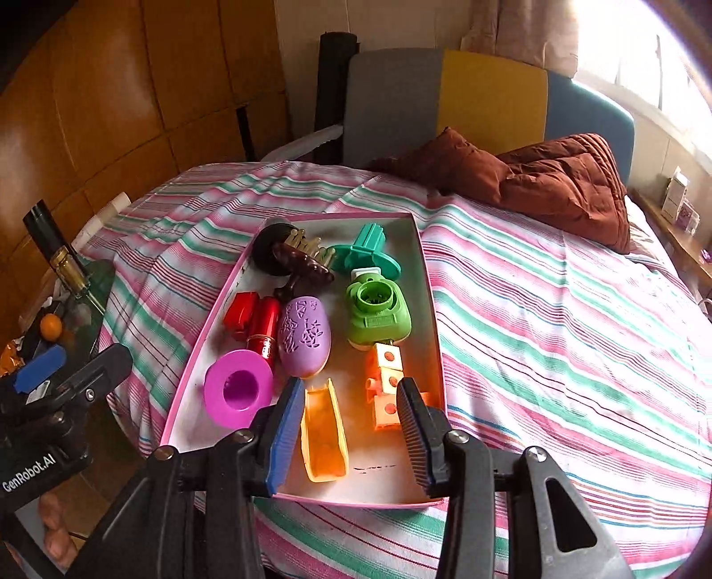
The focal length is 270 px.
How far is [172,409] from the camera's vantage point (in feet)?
0.522

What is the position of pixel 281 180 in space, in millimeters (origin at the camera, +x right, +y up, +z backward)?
(-135, 256, -484)

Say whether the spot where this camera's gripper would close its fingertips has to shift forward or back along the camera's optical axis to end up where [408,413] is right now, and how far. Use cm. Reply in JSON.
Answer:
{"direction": "back", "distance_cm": 3.3}

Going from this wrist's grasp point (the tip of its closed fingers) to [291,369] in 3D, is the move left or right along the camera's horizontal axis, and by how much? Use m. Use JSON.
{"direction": "left", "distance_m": 0.043}

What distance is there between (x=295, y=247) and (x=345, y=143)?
37.62 inches

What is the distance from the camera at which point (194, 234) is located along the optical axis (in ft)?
1.240

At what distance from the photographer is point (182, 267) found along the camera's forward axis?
1.102ft

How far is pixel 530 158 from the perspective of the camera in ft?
1.511

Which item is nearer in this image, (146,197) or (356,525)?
(356,525)

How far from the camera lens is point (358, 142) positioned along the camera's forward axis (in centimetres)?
93.2

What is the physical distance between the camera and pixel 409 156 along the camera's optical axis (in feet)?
1.333

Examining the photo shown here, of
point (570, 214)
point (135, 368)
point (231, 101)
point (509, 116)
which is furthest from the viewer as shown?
point (231, 101)

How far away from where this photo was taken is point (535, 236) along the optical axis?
1.088 ft

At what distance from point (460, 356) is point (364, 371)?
79mm

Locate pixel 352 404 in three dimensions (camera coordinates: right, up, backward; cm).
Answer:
(0.2, -6.8, -19.0)

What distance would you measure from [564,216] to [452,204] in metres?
0.204

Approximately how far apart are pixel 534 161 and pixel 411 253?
0.482 metres

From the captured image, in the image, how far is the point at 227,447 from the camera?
0.222 feet

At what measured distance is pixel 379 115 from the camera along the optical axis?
826 mm

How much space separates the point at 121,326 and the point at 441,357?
0.367m

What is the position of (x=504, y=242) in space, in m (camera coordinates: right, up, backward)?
(0.209, 0.092, -0.319)

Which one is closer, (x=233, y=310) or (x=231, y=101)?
(x=233, y=310)

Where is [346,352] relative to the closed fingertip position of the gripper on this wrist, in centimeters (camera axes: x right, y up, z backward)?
(-0.4, 0.2, -9.1)

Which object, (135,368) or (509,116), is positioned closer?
(135,368)

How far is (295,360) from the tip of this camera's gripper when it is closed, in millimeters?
73

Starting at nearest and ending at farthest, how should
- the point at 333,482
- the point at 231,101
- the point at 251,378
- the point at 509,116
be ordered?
the point at 333,482
the point at 251,378
the point at 509,116
the point at 231,101

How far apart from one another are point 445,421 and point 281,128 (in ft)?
5.140
